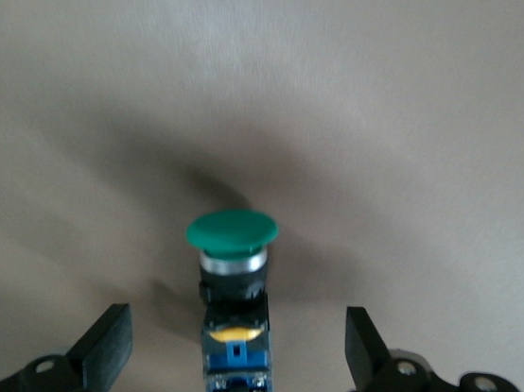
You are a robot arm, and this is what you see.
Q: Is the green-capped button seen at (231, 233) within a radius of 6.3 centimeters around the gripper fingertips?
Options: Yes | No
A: Yes
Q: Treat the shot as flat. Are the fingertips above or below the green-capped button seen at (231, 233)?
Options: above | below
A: below
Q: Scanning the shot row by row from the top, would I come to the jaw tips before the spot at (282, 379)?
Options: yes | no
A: yes
